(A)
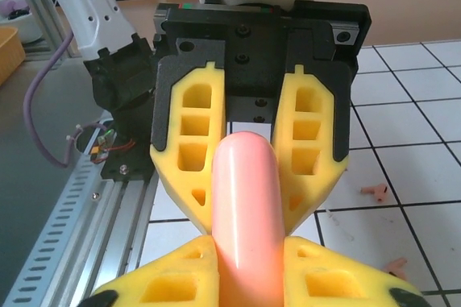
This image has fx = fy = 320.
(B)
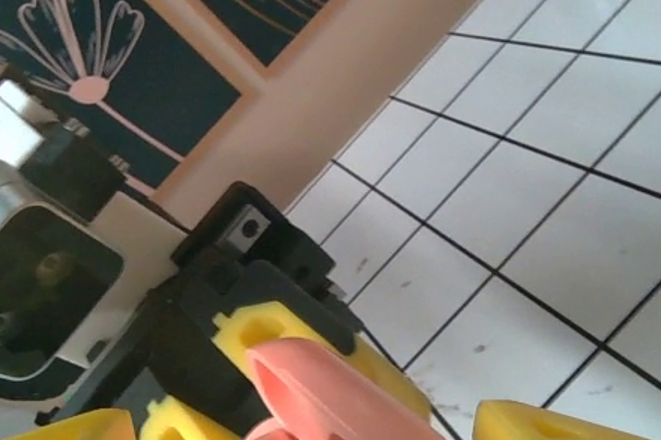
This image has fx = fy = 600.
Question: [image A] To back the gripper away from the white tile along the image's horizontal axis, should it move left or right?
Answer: left

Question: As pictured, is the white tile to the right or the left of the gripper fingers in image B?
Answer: right

